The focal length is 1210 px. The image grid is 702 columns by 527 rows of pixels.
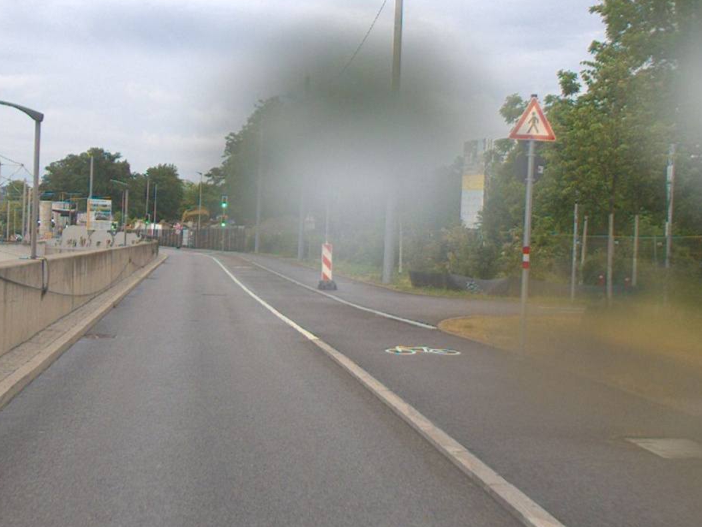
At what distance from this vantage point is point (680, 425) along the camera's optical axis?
33.0 feet

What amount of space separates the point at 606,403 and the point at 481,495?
4.13m

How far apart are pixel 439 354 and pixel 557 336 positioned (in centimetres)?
375

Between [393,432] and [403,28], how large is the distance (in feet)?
106

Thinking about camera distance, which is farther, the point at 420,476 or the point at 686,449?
the point at 686,449

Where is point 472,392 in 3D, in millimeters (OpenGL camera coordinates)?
(1159, -1179, -11820)

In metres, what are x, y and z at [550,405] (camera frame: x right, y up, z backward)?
(1.77, -1.21, -11.12)

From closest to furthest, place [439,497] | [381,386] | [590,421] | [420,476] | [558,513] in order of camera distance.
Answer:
[558,513], [439,497], [420,476], [590,421], [381,386]

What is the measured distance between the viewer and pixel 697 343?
18.6 m

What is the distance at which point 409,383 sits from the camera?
41.1 ft

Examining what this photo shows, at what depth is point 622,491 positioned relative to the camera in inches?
293

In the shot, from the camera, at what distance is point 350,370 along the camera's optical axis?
14086 millimetres

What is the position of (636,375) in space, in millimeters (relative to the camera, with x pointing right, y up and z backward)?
(3088, -1156, -13593)

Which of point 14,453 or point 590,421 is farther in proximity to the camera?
point 590,421

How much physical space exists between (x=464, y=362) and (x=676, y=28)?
54.4 meters

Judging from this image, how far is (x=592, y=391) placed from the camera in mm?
12282

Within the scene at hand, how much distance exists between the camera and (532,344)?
17.3 meters

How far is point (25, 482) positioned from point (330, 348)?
9.57 m

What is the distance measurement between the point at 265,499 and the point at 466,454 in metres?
1.97

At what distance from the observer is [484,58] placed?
1556 cm

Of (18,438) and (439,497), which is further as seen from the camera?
(18,438)

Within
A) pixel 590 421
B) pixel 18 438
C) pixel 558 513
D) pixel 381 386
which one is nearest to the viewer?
pixel 558 513

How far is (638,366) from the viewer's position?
14.6m
